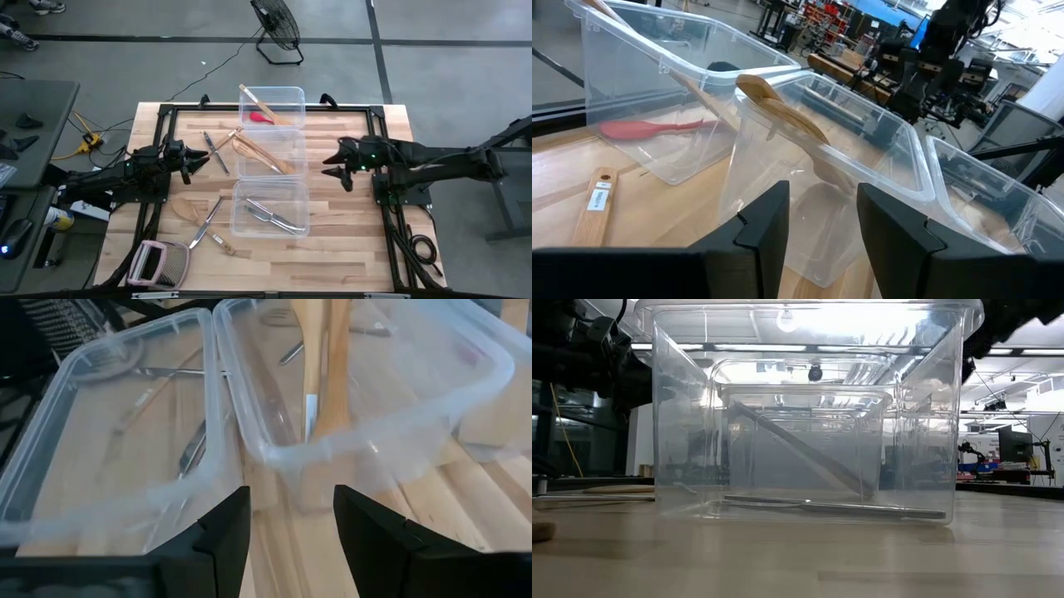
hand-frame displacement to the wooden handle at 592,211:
left by 20cm, down by 8cm, forward by 12cm
